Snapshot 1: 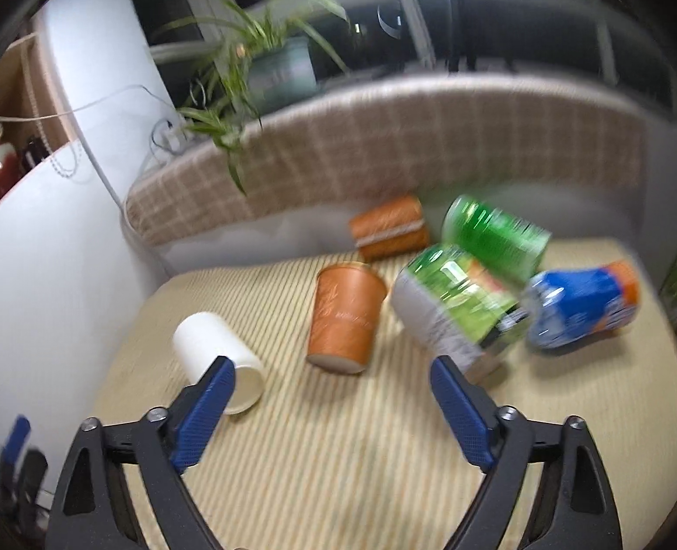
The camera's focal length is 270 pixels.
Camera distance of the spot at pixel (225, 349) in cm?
Approx. 21.8 cm.
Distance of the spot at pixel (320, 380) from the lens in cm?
Approx. 24.4 cm.
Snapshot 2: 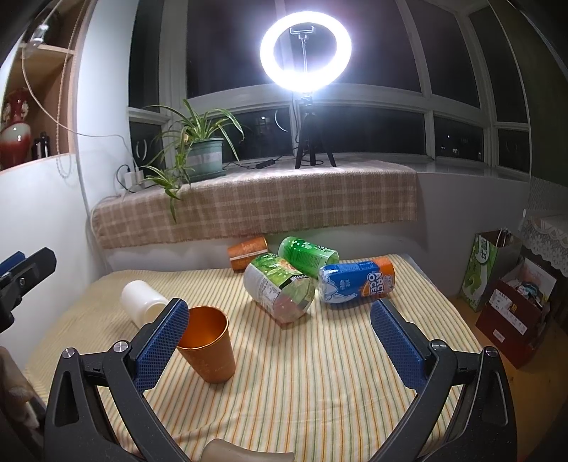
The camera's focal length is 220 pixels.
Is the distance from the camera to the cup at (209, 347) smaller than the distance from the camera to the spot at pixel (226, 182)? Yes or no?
Yes.
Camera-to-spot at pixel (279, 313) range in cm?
Approx. 30.3 cm.
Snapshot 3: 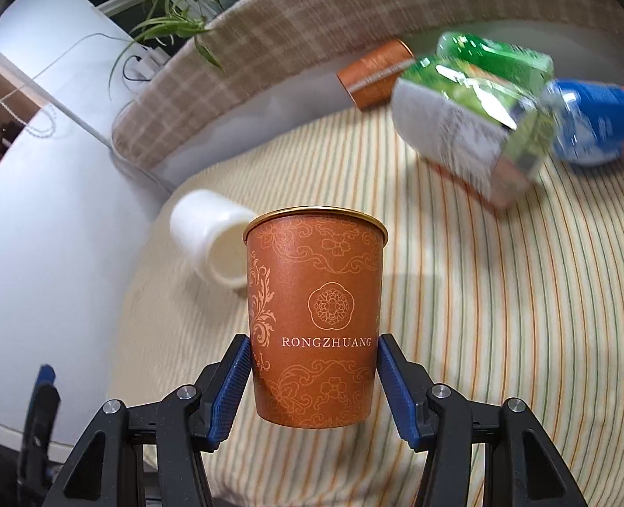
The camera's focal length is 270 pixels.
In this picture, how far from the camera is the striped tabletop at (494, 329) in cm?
Approx. 12.3 cm.
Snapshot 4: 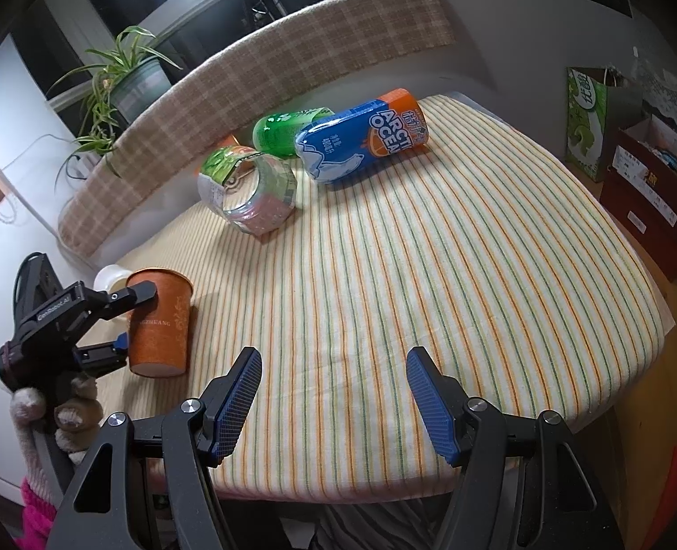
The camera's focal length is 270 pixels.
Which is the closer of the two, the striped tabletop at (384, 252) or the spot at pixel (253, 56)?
The striped tabletop at (384, 252).
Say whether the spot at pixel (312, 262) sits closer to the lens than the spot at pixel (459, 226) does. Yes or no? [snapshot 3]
Yes.
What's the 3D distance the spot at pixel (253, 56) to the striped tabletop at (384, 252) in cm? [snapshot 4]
Approx. 35.2 cm.
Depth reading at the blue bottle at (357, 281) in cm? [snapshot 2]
Approx. 32.4 cm.
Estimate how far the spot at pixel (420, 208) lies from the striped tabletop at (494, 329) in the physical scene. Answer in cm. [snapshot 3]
Approx. 10.3 cm.
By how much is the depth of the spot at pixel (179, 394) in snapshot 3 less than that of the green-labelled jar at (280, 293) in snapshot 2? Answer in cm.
22.2 cm.
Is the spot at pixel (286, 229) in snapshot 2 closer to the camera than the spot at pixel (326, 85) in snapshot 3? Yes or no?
No.
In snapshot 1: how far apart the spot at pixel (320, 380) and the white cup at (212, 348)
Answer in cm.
Approx. 10.6 cm.
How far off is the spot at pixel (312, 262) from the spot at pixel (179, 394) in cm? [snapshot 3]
Approx. 6.5 cm.
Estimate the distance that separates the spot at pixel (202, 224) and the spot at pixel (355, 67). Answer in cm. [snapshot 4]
Approx. 33.2 cm.
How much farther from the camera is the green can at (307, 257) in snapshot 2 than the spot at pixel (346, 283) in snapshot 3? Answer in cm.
32.1 cm.
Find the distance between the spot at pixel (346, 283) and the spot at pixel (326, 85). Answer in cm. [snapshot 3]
Approx. 32.6 cm.
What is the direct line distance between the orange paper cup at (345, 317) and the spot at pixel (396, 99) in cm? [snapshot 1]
Approx. 24.1 cm.
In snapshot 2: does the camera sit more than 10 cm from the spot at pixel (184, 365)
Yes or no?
Yes.
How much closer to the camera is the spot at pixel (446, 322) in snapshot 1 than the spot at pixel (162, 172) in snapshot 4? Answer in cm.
23.1 cm.
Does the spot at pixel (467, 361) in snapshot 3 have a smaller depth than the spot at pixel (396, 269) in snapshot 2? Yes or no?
Yes.
